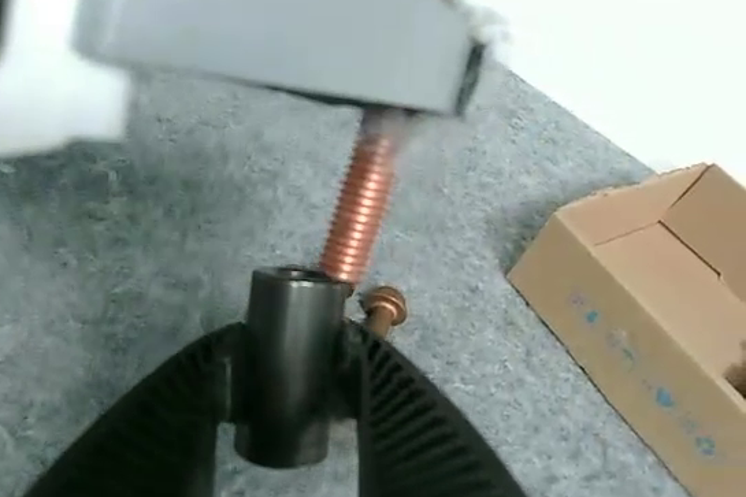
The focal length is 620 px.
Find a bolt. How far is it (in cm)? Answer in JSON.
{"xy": [385, 310], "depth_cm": 27.2}
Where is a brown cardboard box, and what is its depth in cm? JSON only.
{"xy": [613, 304], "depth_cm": 27.2}
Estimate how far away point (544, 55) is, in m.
0.472
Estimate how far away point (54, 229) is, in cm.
26.5
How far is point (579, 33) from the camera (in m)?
0.449
